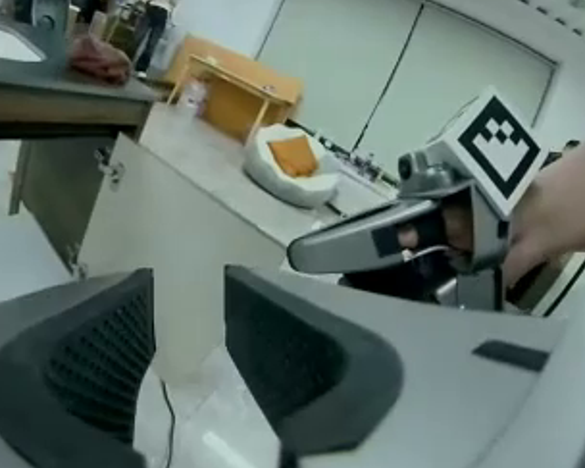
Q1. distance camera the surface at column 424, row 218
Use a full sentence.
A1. In camera coordinates, the surface at column 424, row 218 has a depth of 8.4 inches.

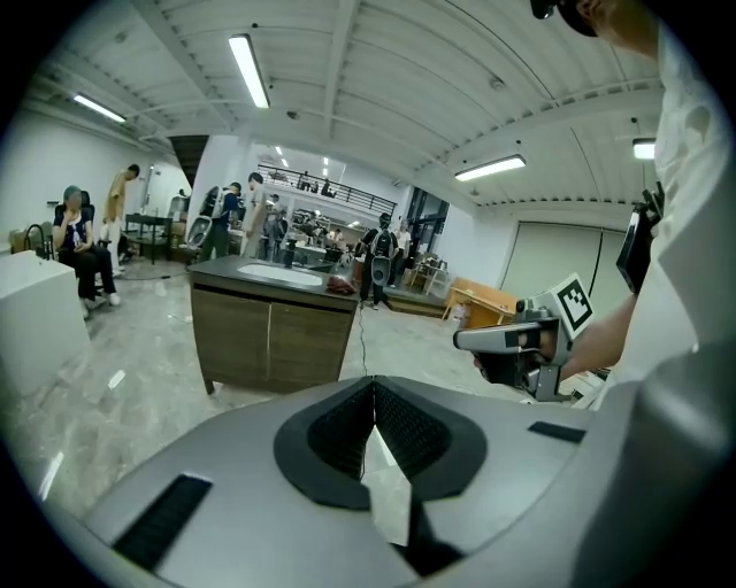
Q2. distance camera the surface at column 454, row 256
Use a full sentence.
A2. In camera coordinates, the surface at column 454, row 256 has a depth of 171.8 inches.

